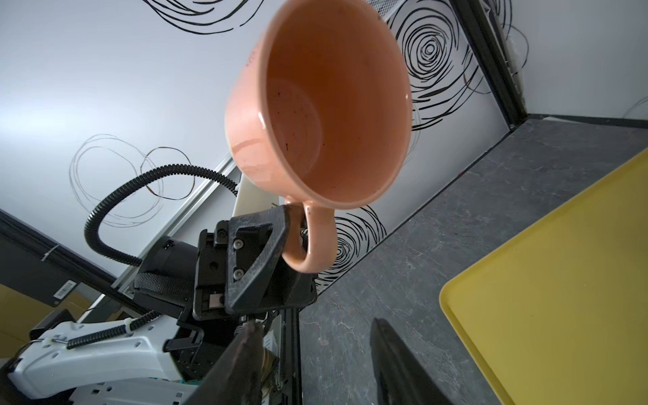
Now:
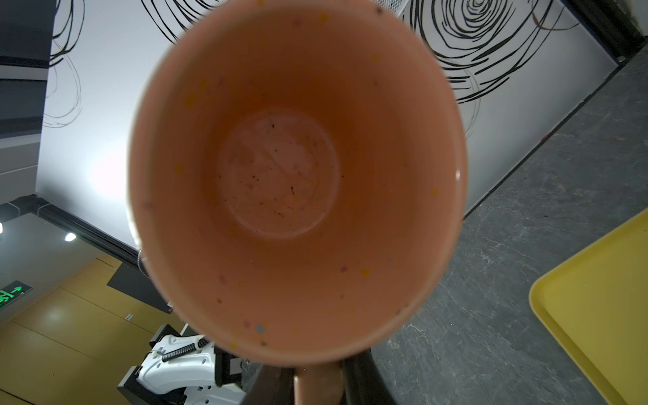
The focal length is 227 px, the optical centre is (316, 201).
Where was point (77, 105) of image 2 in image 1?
out of view
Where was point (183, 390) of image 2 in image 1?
[71, 393]
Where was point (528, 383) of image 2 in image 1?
[431, 368]
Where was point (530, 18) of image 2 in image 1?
[461, 77]
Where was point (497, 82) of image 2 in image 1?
[433, 121]
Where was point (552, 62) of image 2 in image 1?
[471, 116]
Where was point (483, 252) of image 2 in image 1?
[408, 260]
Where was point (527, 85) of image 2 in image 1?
[453, 129]
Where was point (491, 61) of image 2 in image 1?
[432, 102]
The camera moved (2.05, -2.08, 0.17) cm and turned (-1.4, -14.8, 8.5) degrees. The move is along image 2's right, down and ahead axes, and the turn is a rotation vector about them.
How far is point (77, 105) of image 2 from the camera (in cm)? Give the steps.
Same point in image 1: out of view, so can't triangulate
Depth by eye ≈ 53.5 cm
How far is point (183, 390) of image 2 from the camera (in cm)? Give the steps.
Same point in image 1: (71, 393)
Lens distortion: small, but non-square pixels can throw off triangulation
Depth by eye ≈ 35.9 cm
